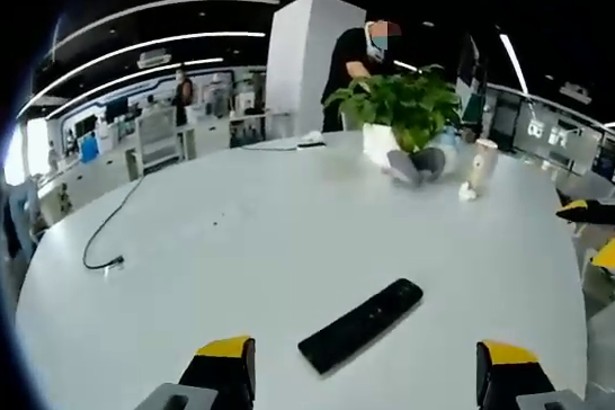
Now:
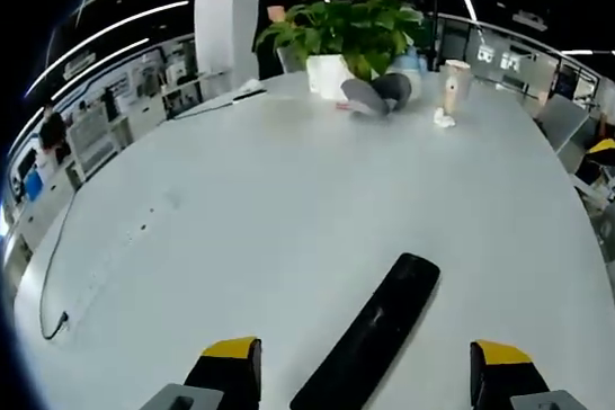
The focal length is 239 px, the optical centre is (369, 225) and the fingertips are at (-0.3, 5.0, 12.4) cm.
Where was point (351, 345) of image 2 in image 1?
[350, 323]
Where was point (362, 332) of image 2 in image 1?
[359, 318]
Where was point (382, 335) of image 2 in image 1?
[373, 322]
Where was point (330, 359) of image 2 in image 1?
[333, 327]
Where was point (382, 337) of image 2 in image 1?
[373, 324]
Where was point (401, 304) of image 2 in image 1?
[391, 307]
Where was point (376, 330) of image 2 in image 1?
[370, 318]
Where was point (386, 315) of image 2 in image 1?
[382, 313]
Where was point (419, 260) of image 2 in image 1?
[412, 285]
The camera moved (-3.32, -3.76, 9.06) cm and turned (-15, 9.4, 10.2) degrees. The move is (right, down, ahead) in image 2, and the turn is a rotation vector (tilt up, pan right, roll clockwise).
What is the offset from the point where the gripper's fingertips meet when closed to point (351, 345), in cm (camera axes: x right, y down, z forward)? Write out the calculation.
In image 1: (350, 323)
Lens distortion: small
Corrected for the turn = (350, 323) rotated by (15, -9.4, -10.2) degrees = (324, 262)
Parallax in y = 262 − 345 = -83 px
Pixels from centre = 262 − 225 = 37 px
Depth = (focal length × move down − pixels from centre × move ahead) / parallax = (239 × (-3.76) − 37 × 9.06) / (-83) = (-898.64 − 335.22) / (-83) = -1233.86 / (-83) = 14.9 cm
Right of the camera ≈ -1.2 cm
Down from the camera ≈ 8.3 cm
From the fingertips = (right, down, depth) − fingertips = (-1.2, 8.3, 14.9) − (-0.3, 5.0, 12.4) = (-0.9, 3.3, 2.5) cm
Between the fingers? no
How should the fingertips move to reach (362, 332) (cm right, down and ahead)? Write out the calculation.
In image 1: (359, 318)
Lens distortion: small
Corrected for the turn = (359, 318) rotated by (15, -9.4, -10.2) degrees = (332, 256)
Parallax in y = 256 − 332 = -76 px
Pixels from centre = 256 − 225 = 31 px
Depth = (focal length × move down − pixels from centre × move ahead) / parallax = (239 × (-3.76) − 31 × 9.06) / (-76) = (-898.64 − 280.86) / (-76) = -1179.5 / (-76) = 15.5 cm
Right of the camera ≈ -0.5 cm
Down from the camera ≈ 7.5 cm
From the fingertips = (right, down, depth) − fingertips = (-0.5, 7.5, 15.5) − (-0.3, 5.0, 12.4) = (-0.2, 2.5, 3.1) cm
Between the fingers? no
